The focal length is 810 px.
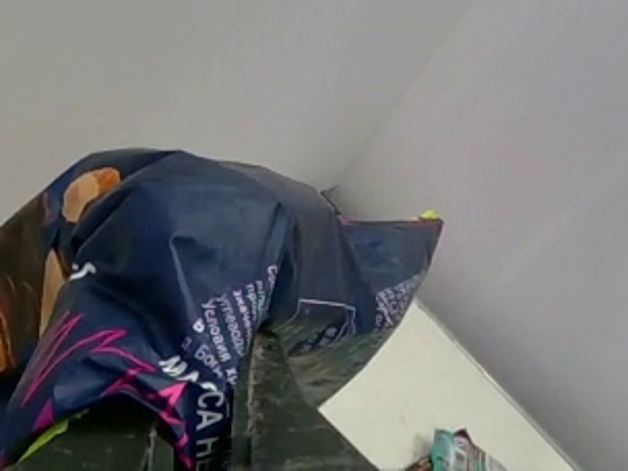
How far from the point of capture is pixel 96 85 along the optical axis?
0.587 m

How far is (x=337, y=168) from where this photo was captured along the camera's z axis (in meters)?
1.064

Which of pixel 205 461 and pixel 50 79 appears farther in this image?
pixel 50 79

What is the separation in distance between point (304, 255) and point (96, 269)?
0.041 meters

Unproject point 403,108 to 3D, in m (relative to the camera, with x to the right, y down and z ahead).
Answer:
(0.111, -0.158, 1.027)

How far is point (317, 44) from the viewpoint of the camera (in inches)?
30.41

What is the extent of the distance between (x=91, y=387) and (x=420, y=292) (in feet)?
3.248

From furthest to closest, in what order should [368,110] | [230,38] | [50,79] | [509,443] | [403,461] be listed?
[368,110], [509,443], [403,461], [230,38], [50,79]

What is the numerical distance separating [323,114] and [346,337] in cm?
75.6

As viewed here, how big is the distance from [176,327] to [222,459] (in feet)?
0.058

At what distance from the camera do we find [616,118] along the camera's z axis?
2.908 feet

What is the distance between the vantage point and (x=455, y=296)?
3.443ft

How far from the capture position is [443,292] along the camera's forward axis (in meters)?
1.058

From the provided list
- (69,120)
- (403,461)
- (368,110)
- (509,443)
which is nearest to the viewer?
(69,120)

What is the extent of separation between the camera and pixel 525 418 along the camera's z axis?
3.186ft

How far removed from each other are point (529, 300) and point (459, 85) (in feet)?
0.885

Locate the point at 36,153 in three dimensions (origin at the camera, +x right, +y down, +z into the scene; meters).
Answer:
(-0.209, -0.061, 0.599)

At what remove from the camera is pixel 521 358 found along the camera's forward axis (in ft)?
3.333

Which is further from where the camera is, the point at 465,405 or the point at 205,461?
the point at 465,405

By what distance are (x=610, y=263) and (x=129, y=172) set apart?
870 mm

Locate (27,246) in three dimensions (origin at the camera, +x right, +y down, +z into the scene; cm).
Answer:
(-5.2, 0.2, 14.3)

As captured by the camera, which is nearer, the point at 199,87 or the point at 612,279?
the point at 199,87

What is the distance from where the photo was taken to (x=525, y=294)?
99.3 centimetres
